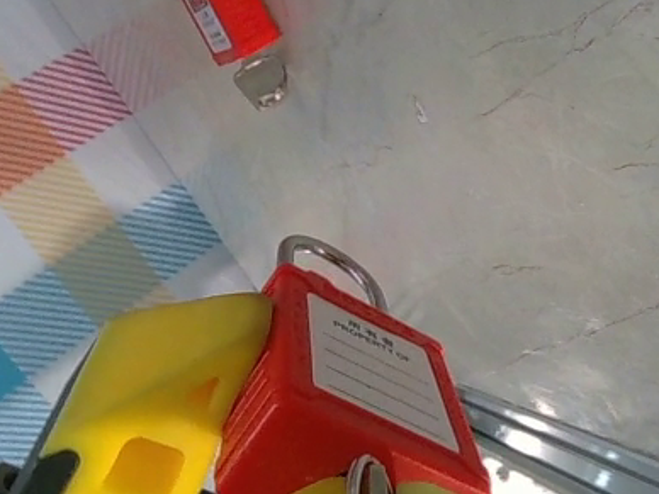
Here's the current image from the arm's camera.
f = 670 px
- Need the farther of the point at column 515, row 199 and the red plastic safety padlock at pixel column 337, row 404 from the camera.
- The point at column 515, row 199, it's more distant.
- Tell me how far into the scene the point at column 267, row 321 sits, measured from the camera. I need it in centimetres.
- I'd say 11.1 centimetres.
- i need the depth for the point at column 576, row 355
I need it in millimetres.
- Estimated at 257 millimetres.
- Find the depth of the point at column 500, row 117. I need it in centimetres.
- About 20.7 centimetres from the camera.
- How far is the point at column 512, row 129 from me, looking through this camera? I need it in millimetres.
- Around 206 millimetres.
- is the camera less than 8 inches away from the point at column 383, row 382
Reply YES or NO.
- YES
